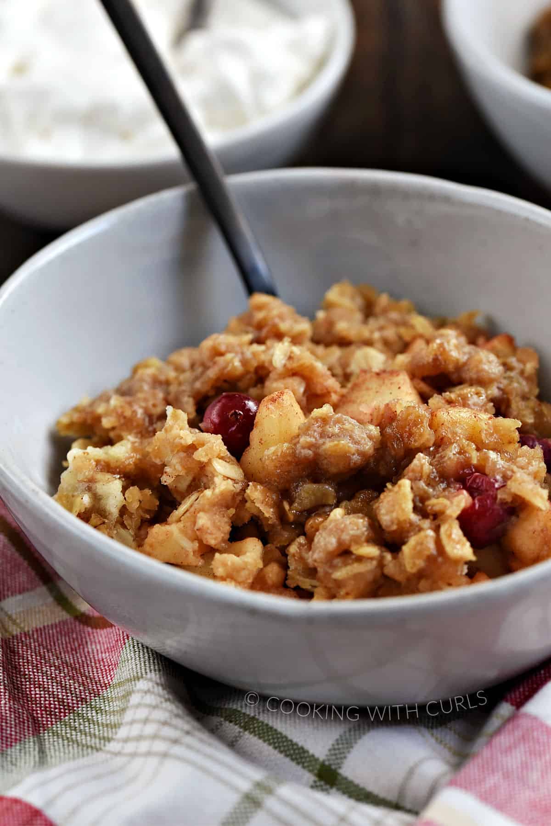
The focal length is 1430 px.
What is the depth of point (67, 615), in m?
0.309
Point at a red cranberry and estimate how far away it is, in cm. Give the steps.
Location: (231, 420)
Edges: (230, 393), (234, 455)
Size in pixels = √((234 − 230)² + (455 − 393)²) = 62 px
True size ≈ 1.3 cm
Depth = focal length × true size ÷ size in pixels = 1430 × 1.3 ÷ 62 = 30.0 cm
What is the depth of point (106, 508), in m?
0.293
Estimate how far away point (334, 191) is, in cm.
35.7
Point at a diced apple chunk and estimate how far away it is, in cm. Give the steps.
Location: (271, 429)
Edges: (246, 476), (291, 393)
Size in pixels = √((291 − 246)² + (476 − 393)²) = 94 px
True size ≈ 1.9 cm
Depth = focal length × true size ÷ size in pixels = 1430 × 1.9 ÷ 94 = 28.9 cm
